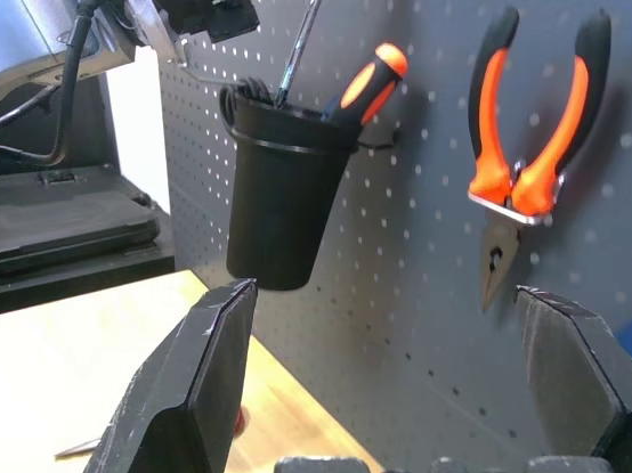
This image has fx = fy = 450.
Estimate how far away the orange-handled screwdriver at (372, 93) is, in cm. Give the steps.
Physical size ≈ 2.4 cm
Opposite edges: (354, 78), (384, 103)
Apparent size = √((384 - 354)² + (103 - 78)²) = 39 px
Distance from the camera = focal length · physical size / apparent size = 450 · 2.4 / 39 = 27.7 cm
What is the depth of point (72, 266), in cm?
87.7
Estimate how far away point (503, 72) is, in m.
0.251
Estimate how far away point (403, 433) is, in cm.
38.7
